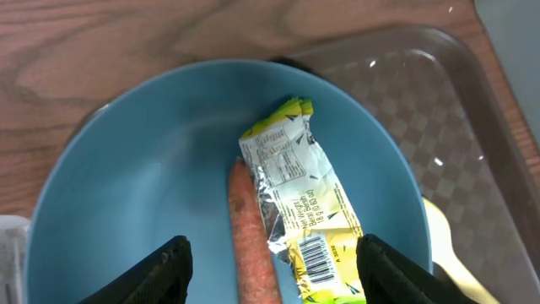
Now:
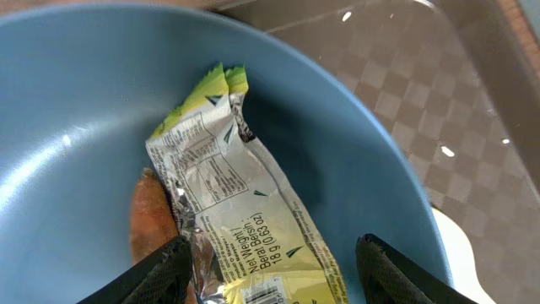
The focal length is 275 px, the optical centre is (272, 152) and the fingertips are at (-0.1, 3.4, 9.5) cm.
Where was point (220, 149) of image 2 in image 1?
[292, 148]
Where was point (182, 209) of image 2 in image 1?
[261, 185]
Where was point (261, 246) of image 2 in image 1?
[311, 211]
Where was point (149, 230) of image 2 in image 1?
[241, 196]
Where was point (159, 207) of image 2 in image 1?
[247, 182]
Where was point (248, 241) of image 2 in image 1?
[302, 208]
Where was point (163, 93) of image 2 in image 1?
[252, 109]
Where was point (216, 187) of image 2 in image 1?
[285, 171]
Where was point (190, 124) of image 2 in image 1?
[275, 131]
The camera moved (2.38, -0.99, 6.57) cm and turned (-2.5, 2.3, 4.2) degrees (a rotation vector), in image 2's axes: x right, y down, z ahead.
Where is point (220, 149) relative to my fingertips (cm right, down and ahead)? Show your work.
In image 1: (292, 148)
Lens distortion: small
Corrected for the turn = (292, 148) rotated by (2.5, -2.3, -4.2) degrees = (280, 135)
Disparity in x = 280 - 220 = 60 px
Pixels from centre = 280 - 272 = 8 px
Depth = (focal length * move right - pixels from centre * move ahead) / disparity = (275 * 2.38 - 8 * 6.57) / 60 = (654.5 - 52.56) / 60 = 601.94 / 60 = 10.0 cm
Right of the camera = (x - centre x) * depth / focal length = (220 - 272) * 10.0 / 275 = -1.9 cm
Down from the camera = (y - centre y) * depth / focal length = (149 - 152) * 10.0 / 275 = -0.1 cm
From the fingertips = (right, down, depth) - fingertips = (-1.9, -0.1, 10.0) - (-0.1, 3.4, 9.5) = (-1.8, -3.5, 0.5) cm
Between the fingers? no
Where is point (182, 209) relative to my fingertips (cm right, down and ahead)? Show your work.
In image 1: (261, 185)
Lens distortion: small
Corrected for the turn = (261, 185) rotated by (2.5, -2.3, -4.2) degrees = (252, 174)
Disparity in x = 252 - 182 = 70 px
Pixels from centre = 252 - 272 = -20 px
Depth = (focal length * move right - pixels from centre * move ahead) / disparity = (275 * 2.38 - (-20) * 6.57) / 70 = (654.5 - (-131.4)) / 70 = 785.9 / 70 = 11.2 cm
Right of the camera = (x - centre x) * depth / focal length = (182 - 272) * 11.2 / 275 = -3.7 cm
Down from the camera = (y - centre y) * depth / focal length = (209 - 152) * 11.2 / 275 = 2.3 cm
From the fingertips = (right, down, depth) - fingertips = (-3.7, 2.3, 11.2) - (-0.1, 3.4, 9.5) = (-3.6, -1.1, 1.7) cm
Between the fingers? no
